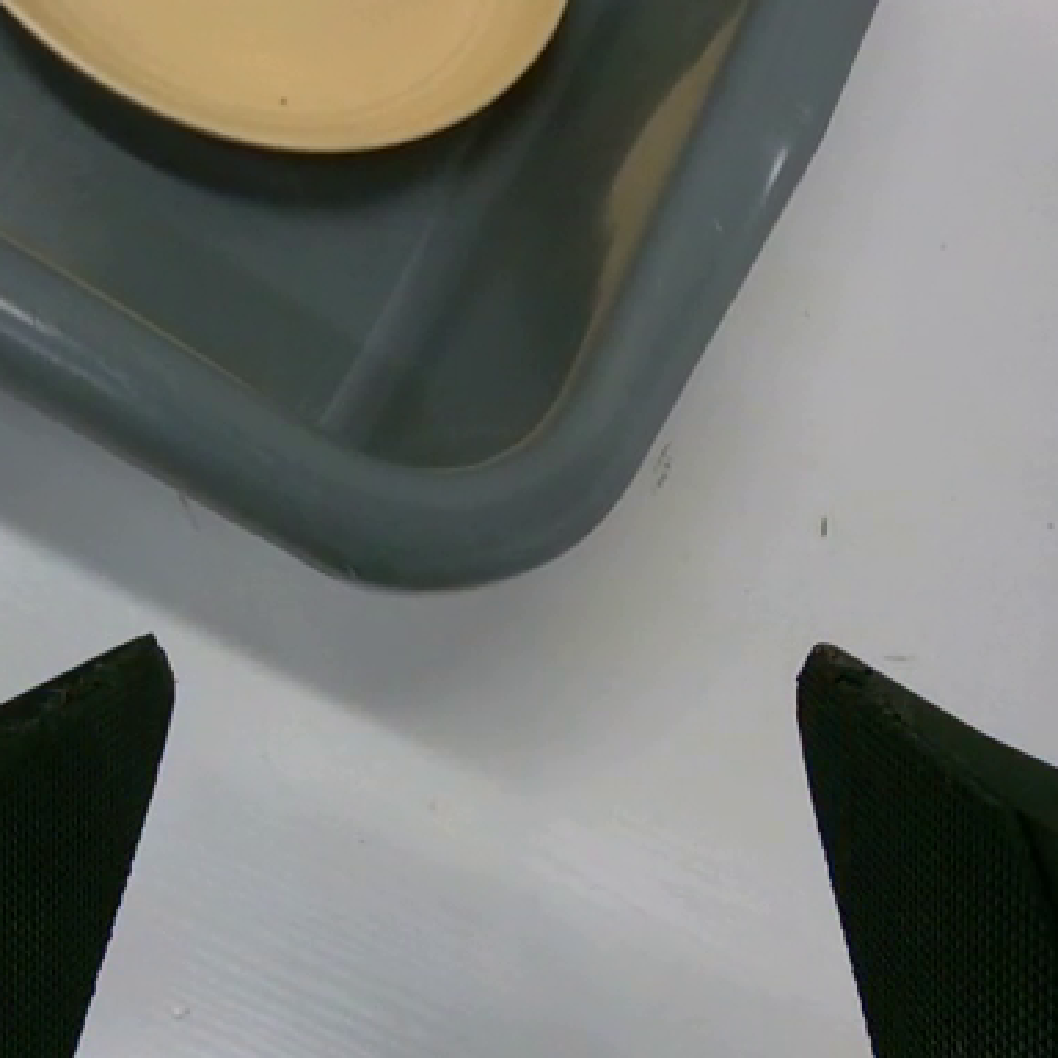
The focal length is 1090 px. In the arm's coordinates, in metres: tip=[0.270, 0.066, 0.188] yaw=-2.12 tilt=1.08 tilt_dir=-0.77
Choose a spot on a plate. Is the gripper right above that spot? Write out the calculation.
Plate: at (318, 12)
Going straight down, the gripper lands at: (272, 685)
Error right in the image ≈ 0.002 m
Error up in the image ≈ 0.206 m
Image right, in the arm's axes = (cos(yaw), sin(yaw)) = (cos(-2.12), sin(-2.12)) = (-0.522, -0.853)
Image up, in the arm's axes = (-sin(yaw), cos(yaw)) = (0.853, -0.522)
Move = error right * image right + error up * image up = 0.002 * (-0.522, -0.853) + 0.206 * (0.853, -0.522) = (0.175, -0.109) m
Goal = tip + move = (0.270, 0.066) + (0.175, -0.109) = (0.445, -0.043) m
Distance to move = sqrt(0.175^2 + (-0.109)^2) = 0.206 m
Lined up (within 0.02 m)? 0.206 >= 0.02, so no
